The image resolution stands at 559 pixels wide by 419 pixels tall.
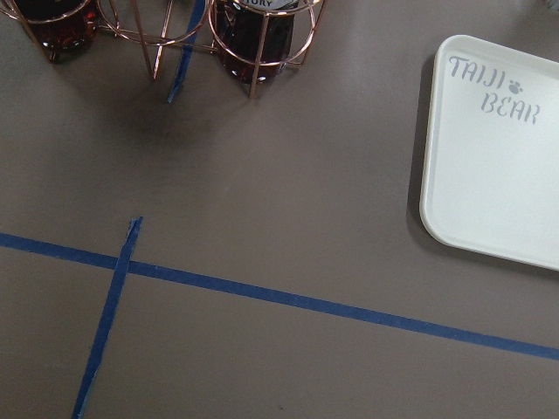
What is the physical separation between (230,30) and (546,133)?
1.083ft

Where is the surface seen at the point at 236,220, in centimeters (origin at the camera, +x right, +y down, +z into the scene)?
(-3.7, 0.7, 34.7)

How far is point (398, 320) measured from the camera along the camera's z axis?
1.137 feet

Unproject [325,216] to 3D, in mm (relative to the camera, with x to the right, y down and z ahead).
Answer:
(40, 4, 359)

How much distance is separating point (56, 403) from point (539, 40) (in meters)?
0.576

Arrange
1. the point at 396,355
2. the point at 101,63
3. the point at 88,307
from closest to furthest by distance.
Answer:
the point at 88,307 → the point at 396,355 → the point at 101,63

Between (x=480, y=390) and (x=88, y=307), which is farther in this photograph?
(x=480, y=390)

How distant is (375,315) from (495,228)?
0.144 meters

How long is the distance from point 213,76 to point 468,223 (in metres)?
0.272

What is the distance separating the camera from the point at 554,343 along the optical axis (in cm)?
36.1

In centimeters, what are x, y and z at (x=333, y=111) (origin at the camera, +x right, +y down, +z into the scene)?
(5.1, -9.6, 38.5)

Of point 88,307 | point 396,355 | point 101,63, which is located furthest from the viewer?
point 101,63

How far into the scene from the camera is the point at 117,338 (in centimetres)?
31.1

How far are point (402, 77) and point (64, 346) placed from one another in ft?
1.257

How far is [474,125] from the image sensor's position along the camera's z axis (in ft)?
1.317

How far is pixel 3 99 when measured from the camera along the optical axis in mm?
342

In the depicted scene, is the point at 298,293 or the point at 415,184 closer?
the point at 298,293

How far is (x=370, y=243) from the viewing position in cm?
35.9

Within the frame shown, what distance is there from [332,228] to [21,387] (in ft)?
0.880

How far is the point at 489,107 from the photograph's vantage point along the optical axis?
0.409 metres

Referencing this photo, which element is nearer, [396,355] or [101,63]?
[396,355]

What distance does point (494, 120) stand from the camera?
1.333 feet

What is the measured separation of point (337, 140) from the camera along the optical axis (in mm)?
379
